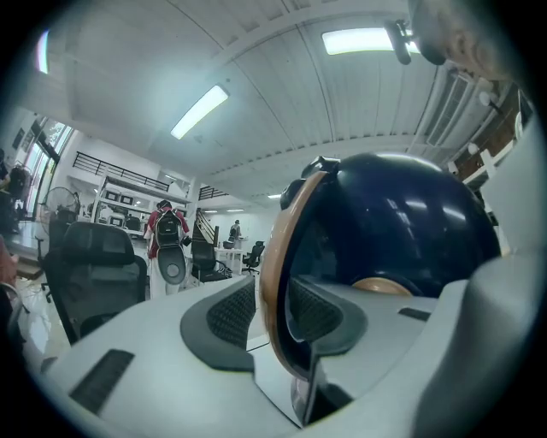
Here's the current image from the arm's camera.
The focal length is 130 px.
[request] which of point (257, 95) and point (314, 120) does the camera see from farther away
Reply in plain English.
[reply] Point (314, 120) sits farther back.
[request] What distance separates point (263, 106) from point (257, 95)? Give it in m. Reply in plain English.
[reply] Estimated: 0.18 meters.
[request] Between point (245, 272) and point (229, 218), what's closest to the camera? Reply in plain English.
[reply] That's point (245, 272).
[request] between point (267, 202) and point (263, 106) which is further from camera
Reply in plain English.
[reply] Point (267, 202) is further away.
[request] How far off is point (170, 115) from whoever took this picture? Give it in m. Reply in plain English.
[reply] The camera is 1.33 meters from point (170, 115).
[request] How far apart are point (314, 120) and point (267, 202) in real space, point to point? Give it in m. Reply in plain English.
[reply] Close to 3.53 meters.
